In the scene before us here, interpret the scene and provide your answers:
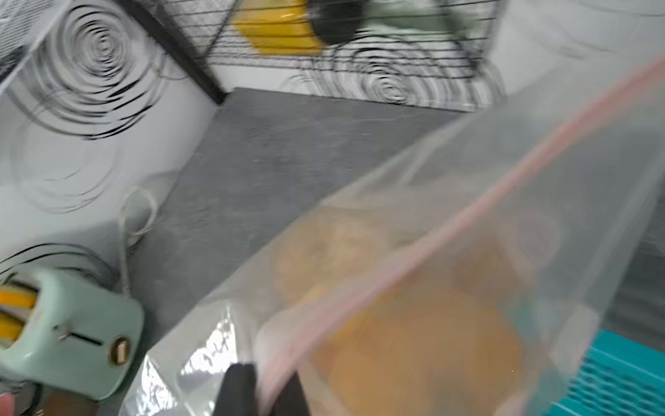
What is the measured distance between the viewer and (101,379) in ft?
2.00

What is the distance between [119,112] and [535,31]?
0.68m

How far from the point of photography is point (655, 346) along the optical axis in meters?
0.42

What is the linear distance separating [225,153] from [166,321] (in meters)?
0.29

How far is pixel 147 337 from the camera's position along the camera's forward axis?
0.67 meters

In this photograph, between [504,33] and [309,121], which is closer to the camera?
[504,33]

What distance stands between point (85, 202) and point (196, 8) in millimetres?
392

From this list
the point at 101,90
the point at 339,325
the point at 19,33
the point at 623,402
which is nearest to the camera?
the point at 339,325

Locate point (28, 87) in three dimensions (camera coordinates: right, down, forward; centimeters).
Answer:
(-50.2, -18.2, 62.1)

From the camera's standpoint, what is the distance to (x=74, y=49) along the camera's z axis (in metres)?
0.66

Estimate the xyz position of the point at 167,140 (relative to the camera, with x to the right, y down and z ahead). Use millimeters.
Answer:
(-343, -129, 843)

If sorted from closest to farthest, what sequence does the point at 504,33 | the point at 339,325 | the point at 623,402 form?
the point at 339,325 → the point at 623,402 → the point at 504,33

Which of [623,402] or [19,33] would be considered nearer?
[623,402]

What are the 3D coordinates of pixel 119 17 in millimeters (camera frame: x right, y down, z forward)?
(-391, -326, 704)

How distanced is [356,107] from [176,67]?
1.307 ft

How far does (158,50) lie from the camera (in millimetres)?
780

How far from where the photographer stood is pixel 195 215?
0.75 m

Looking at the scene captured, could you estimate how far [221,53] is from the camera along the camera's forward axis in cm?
79.1

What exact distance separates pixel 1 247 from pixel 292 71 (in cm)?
56.5

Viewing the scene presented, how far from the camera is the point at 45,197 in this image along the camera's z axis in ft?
2.26

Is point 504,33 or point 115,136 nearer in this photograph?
point 504,33

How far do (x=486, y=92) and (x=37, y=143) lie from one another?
695mm

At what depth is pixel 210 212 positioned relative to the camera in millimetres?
730
